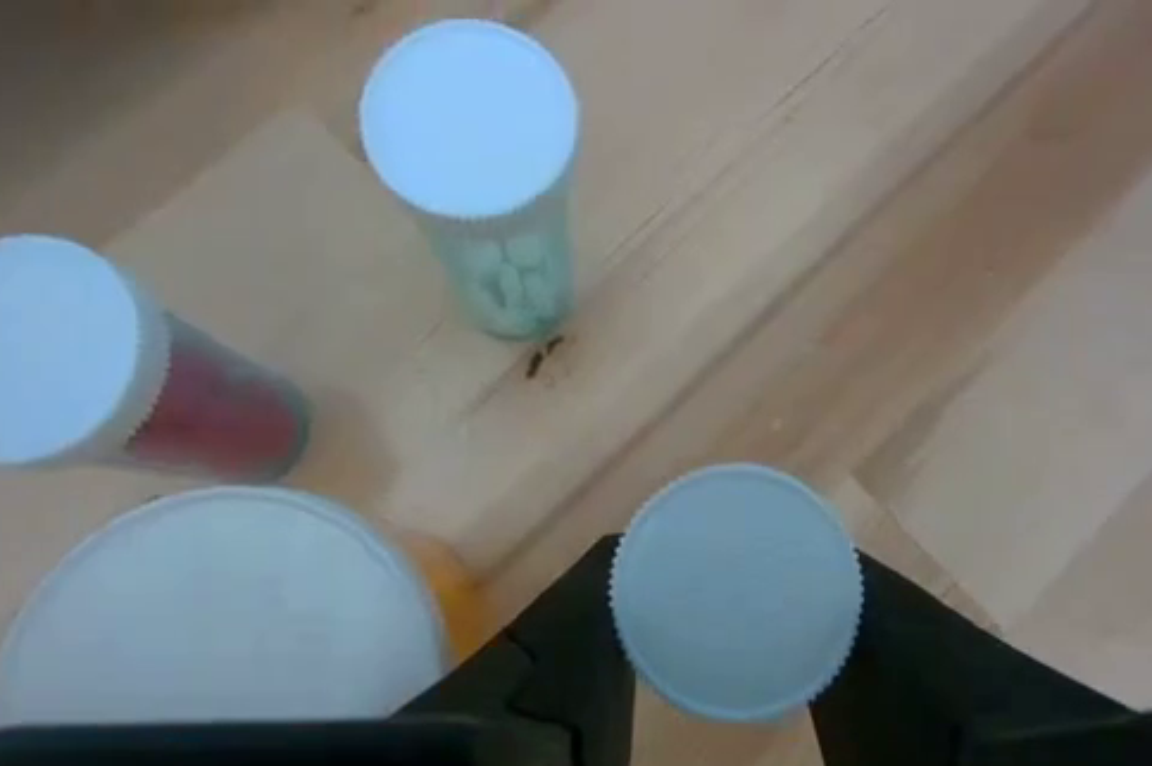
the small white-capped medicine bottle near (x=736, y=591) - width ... 2.6 cm
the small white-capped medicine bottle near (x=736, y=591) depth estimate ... 7.9 cm
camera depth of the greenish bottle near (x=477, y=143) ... 8.9 cm
